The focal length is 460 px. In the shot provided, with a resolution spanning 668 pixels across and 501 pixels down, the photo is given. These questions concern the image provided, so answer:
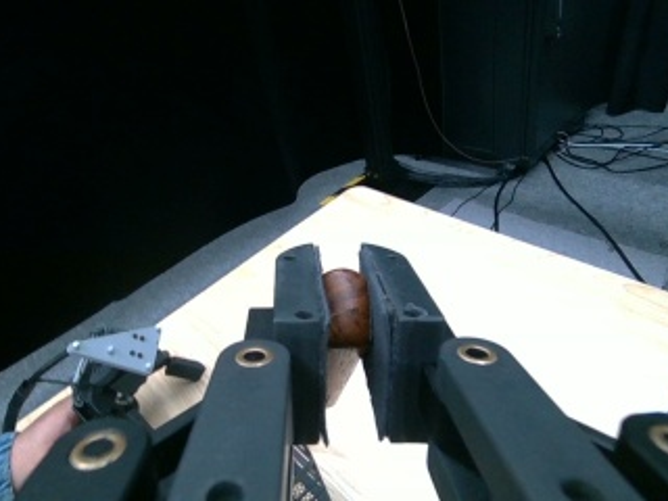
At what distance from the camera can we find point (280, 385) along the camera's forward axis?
6.2cm

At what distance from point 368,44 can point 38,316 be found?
4.429ft

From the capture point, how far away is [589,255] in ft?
4.679

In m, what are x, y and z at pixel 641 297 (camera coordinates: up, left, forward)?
(-0.048, -0.312, 0.484)

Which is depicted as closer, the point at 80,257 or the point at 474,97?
the point at 80,257

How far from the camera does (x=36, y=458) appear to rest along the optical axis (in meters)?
0.390

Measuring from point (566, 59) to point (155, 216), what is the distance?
4.913 ft

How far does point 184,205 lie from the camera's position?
1.504 m

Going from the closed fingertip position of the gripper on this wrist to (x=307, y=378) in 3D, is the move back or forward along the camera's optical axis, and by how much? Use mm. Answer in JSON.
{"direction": "back", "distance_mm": 36}

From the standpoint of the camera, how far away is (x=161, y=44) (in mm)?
1237

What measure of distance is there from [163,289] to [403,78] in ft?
3.698

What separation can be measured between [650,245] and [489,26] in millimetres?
825

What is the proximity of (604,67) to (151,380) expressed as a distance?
210.0cm

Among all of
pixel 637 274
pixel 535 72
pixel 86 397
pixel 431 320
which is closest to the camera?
pixel 431 320

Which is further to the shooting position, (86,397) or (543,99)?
(543,99)

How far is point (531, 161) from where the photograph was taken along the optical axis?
175.4cm

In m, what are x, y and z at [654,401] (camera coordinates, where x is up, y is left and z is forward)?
(-0.127, -0.268, 0.401)

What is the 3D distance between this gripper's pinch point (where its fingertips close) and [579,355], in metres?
0.415

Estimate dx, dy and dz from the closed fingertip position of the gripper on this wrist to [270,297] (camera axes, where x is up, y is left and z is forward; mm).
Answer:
(-55, 84, 475)

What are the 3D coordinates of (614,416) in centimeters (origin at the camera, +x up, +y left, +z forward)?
(-13.9, -23.5, 39.7)

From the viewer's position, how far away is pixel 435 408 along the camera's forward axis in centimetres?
7.4

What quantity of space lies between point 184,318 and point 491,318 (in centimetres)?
37.6

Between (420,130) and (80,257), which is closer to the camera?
(80,257)

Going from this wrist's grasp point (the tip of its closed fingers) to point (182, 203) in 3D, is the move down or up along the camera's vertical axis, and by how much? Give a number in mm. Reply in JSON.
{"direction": "up", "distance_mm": 165}

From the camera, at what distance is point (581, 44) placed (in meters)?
1.656

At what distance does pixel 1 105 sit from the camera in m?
1.045

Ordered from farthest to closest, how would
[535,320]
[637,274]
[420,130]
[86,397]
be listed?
[420,130], [637,274], [535,320], [86,397]
